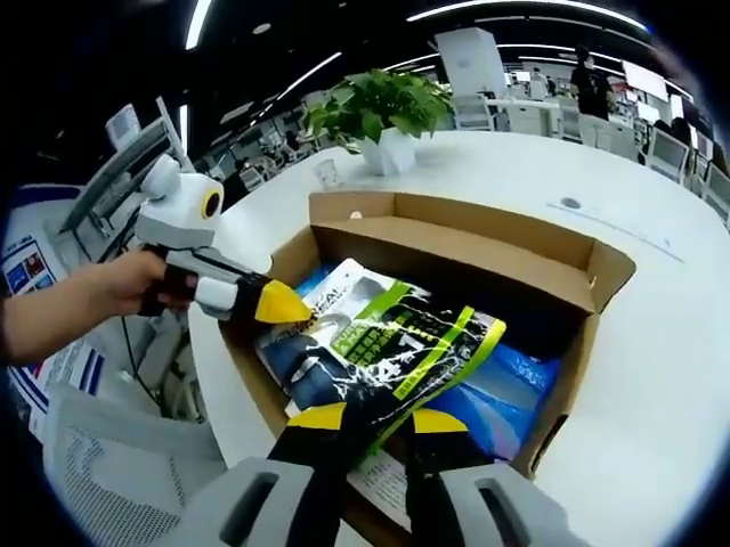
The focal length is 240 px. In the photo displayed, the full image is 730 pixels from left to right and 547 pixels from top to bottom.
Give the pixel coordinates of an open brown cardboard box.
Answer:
(587, 279)

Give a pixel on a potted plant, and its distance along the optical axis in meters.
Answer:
[382,120], 0.441 meters

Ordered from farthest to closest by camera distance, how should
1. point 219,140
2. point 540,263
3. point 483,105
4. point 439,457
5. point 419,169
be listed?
point 219,140, point 483,105, point 419,169, point 540,263, point 439,457

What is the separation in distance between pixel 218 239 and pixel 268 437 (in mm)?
849

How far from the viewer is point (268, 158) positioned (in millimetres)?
4382

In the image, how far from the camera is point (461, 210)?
0.28 meters

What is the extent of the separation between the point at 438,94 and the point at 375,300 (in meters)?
0.57

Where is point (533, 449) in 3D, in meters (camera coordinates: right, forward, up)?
(0.072, 0.075, -0.071)

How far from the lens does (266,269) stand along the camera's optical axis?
0.43 meters

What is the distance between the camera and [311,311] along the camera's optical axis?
7.68 inches

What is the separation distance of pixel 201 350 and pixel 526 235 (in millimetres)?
507

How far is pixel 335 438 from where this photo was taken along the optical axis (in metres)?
0.07

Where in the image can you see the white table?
(673, 342)

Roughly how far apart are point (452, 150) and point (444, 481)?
0.79 metres

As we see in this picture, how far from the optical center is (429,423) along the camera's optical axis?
0.09 meters

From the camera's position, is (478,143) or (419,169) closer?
(419,169)

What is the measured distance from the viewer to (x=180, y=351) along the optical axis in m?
1.50

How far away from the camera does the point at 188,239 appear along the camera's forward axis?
0.15 m

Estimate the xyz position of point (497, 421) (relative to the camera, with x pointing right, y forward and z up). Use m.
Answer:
(0.065, 0.103, -0.068)

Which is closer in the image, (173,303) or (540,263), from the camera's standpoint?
(173,303)
